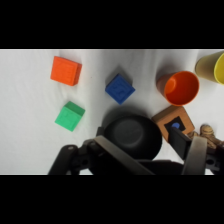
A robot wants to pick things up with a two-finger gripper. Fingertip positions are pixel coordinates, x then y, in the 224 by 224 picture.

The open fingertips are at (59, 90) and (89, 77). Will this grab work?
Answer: No

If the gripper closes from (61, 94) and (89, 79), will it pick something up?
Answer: No

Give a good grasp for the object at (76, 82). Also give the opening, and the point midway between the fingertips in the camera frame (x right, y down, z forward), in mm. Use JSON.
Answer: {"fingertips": [[64, 87], [72, 55]], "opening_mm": 82, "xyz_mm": [-114, -108, 312]}

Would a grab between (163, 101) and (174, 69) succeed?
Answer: Yes

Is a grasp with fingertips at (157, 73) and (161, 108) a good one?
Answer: No

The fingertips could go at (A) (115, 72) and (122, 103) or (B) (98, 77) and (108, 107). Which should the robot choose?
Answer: A

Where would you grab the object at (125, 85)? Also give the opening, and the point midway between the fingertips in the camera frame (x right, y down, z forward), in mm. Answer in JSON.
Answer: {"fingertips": [[109, 78], [129, 98]], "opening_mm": 79, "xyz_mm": [19, -68, 330]}

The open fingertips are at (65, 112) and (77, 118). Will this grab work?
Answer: No

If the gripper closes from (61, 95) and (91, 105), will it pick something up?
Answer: No

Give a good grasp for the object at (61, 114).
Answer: [[59, 108], [83, 122]]

